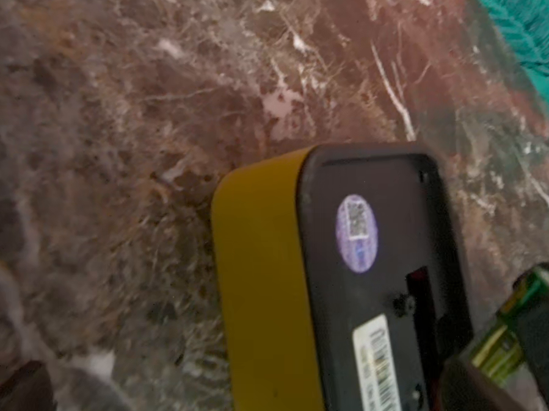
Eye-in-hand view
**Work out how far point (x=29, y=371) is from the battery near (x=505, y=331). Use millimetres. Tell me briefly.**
The distance from point (x=29, y=371) to the battery near (x=505, y=331) is 132 mm.

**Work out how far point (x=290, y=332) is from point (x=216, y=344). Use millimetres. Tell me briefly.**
The distance from point (x=290, y=332) to point (x=216, y=344) is 32 mm.

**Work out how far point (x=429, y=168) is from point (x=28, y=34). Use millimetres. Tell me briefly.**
The distance from point (x=429, y=168) to point (x=28, y=34) is 154 mm.

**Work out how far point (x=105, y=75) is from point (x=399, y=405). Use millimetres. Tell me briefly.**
The distance from point (x=105, y=75) to point (x=399, y=405) is 136 mm.

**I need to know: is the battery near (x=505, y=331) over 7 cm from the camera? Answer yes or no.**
Yes.

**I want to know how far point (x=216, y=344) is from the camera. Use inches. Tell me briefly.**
The estimated depth of point (x=216, y=344) from the camera is 5.5 in.

